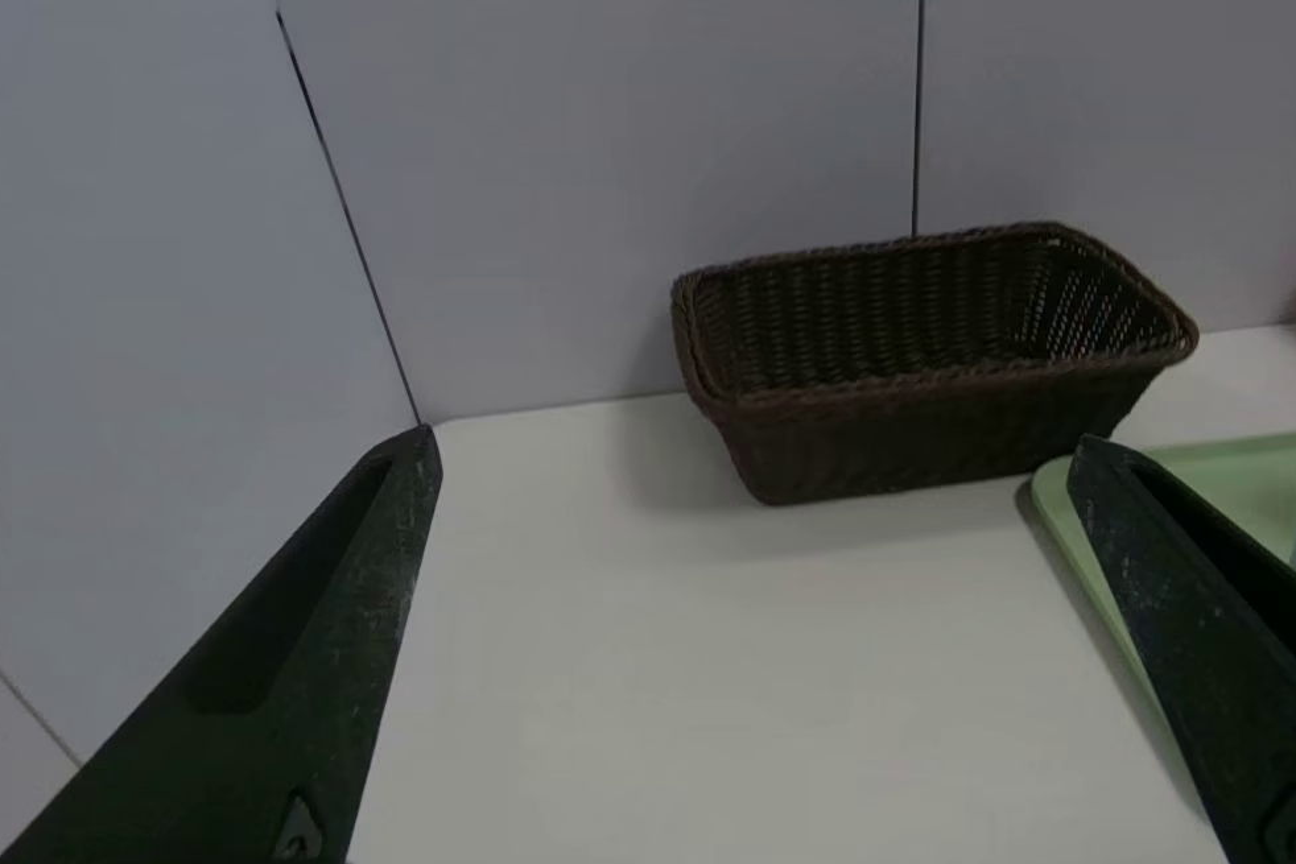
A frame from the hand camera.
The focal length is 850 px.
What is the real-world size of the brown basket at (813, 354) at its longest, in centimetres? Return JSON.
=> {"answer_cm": 28.6}
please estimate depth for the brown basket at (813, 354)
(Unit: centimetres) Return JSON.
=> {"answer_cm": 64.3}
